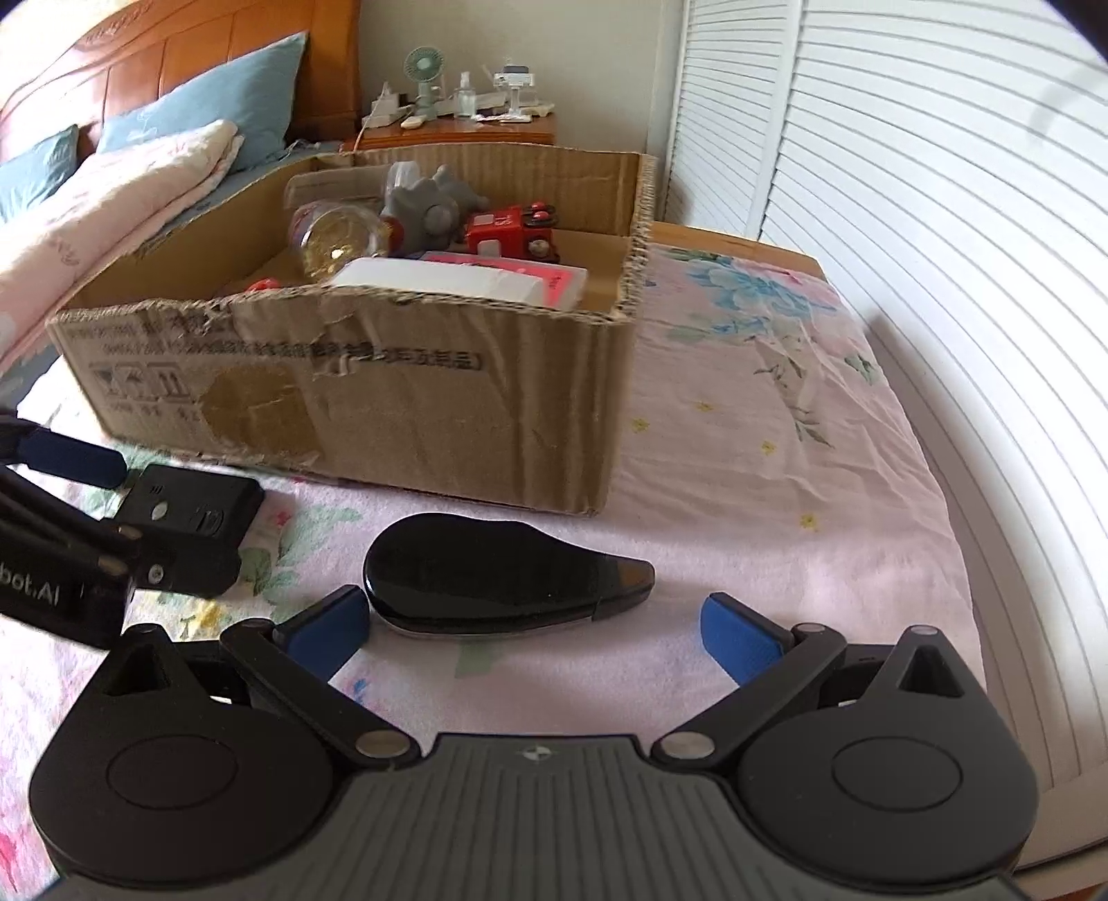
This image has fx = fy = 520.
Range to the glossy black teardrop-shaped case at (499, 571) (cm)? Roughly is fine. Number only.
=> 14
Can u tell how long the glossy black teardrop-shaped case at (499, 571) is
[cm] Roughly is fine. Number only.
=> 8
